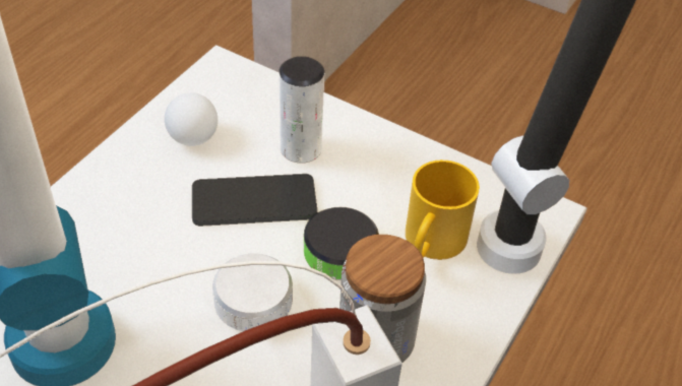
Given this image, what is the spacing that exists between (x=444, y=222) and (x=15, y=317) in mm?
447

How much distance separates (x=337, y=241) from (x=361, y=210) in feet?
0.292

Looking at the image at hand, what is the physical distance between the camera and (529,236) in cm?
98.2

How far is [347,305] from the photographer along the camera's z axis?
2.811 ft

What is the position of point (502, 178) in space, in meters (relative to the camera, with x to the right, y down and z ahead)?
(0.169, -0.015, 0.933)

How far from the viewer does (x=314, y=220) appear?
1001 millimetres

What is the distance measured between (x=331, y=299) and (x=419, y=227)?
0.126 m

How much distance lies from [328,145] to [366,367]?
1.365 ft

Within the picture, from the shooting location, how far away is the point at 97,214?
1.040m

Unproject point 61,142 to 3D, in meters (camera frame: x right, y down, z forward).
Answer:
(-0.712, -0.128, 2.254)

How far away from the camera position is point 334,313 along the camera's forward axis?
67.0cm

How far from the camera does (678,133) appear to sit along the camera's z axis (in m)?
2.370

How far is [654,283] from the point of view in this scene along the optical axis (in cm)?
202.8

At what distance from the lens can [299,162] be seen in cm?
110.3

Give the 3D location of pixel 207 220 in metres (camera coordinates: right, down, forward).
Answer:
(-0.155, 0.032, 1.030)

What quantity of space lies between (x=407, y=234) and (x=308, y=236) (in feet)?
0.390

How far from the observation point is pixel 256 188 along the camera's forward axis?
1.067 metres
